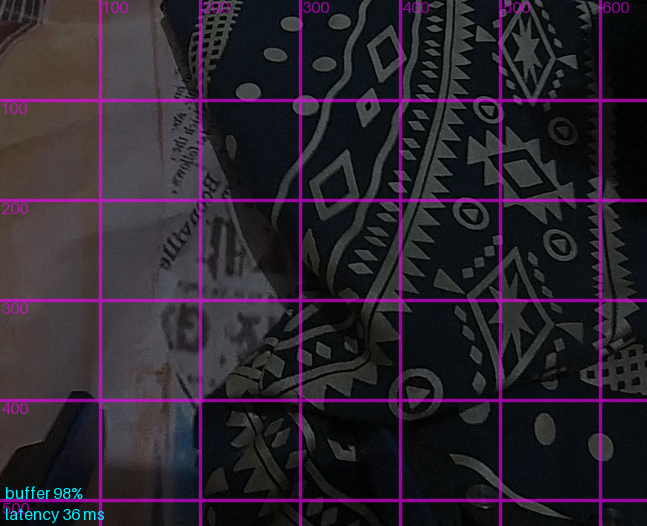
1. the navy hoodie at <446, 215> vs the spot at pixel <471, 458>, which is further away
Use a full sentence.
Of the navy hoodie at <446, 215> and the spot at pixel <471, 458>, the one farther from the camera is the navy hoodie at <446, 215>.
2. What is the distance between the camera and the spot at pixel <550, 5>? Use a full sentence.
The z-distance from the camera to the spot at pixel <550, 5> is 0.158 metres.
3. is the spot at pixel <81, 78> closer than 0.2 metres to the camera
yes
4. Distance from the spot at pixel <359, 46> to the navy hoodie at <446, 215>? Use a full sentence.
The straight-line distance between the navy hoodie at <446, 215> and the spot at pixel <359, 46> is 0.067 metres.
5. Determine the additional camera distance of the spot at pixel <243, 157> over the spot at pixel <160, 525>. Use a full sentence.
The spot at pixel <243, 157> is farther from the camera than the spot at pixel <160, 525> by 0.034 metres.
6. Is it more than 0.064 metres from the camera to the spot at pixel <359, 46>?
yes
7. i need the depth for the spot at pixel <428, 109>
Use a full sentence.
The estimated depth of the spot at pixel <428, 109> from the camera is 0.146 metres.
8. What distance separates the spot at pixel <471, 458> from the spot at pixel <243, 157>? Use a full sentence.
The spot at pixel <471, 458> and the spot at pixel <243, 157> sit about 0.100 metres from each other.
